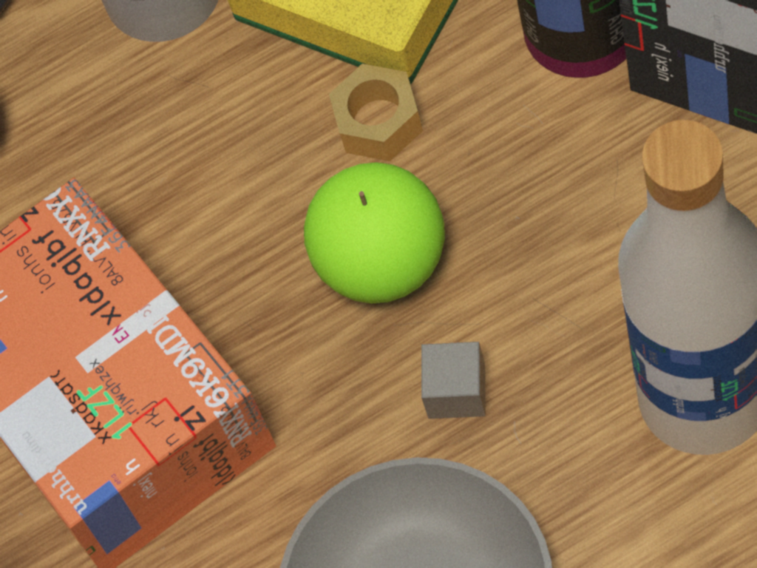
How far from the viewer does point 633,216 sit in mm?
1274

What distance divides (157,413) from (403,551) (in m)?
0.126

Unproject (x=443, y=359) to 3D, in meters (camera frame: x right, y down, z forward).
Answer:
(0.029, 0.034, 1.228)

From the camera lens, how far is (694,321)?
109.2 centimetres

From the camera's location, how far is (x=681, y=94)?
4.203ft

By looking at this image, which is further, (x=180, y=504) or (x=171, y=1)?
(x=171, y=1)

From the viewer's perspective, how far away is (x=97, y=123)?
133.7cm

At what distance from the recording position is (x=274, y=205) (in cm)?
130.4

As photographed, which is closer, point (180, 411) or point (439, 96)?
point (180, 411)

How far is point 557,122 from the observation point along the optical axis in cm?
130.1

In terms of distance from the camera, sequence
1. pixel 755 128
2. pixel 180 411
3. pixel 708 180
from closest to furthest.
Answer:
pixel 708 180 → pixel 180 411 → pixel 755 128

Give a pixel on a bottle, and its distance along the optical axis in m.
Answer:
(691, 296), 1.083 m

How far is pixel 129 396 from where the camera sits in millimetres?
1200

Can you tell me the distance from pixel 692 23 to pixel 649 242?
175 mm

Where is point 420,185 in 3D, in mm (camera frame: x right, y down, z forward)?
(19, -45, 1245)

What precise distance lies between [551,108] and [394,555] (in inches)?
9.29

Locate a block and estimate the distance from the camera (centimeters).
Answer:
[453, 380], 122.3 centimeters

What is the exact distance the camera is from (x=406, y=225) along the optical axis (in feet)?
4.030
